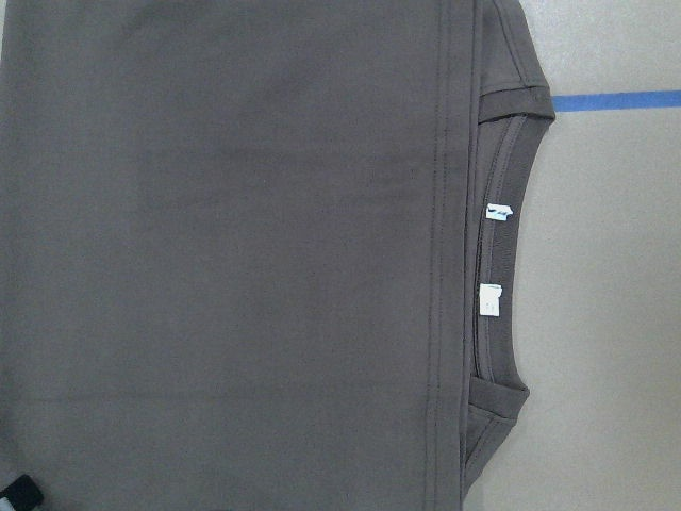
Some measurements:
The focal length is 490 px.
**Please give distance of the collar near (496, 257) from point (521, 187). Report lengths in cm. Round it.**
4

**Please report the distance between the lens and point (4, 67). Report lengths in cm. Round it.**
34

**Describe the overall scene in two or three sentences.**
A dark grey garment, apparently a folded shirt, lies on a pale, plain surface with its neckline facing the right side. Two small white tags show inside the neckline, and a strip of blue tape runs along the surface at the upper right. A small black object pokes into view at the lower left corner.

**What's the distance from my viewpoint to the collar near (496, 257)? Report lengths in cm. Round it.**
30

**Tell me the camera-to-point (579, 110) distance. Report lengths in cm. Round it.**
30

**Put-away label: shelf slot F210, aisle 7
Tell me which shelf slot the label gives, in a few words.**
Shelf slot F210

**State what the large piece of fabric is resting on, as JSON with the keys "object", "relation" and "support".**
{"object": "dark grey garment", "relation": "on", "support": "pale flat surface"}

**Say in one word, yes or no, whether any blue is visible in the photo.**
Yes

